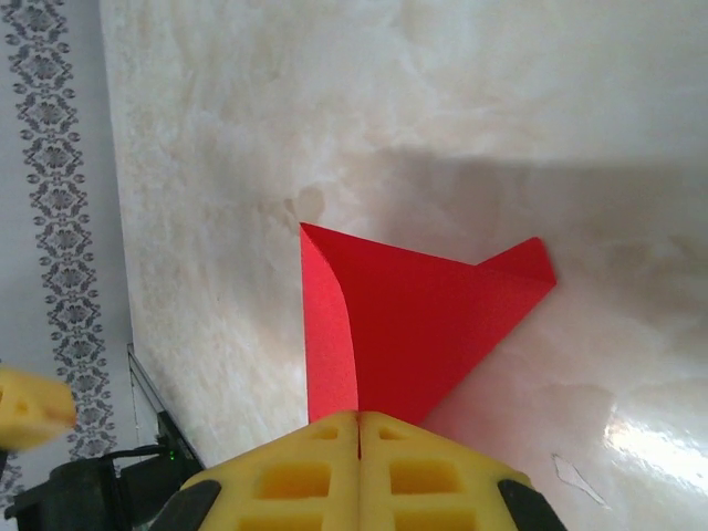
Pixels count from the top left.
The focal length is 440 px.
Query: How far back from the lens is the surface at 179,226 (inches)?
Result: approx. 15.9 in
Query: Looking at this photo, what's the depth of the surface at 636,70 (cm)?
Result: approx. 10.2 cm
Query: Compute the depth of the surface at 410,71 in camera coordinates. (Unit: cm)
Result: approx. 15.7 cm
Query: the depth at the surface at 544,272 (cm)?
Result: approx. 12.3 cm
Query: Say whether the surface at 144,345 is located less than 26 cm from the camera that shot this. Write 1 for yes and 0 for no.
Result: 0
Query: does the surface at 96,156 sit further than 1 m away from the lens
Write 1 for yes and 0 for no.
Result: 0
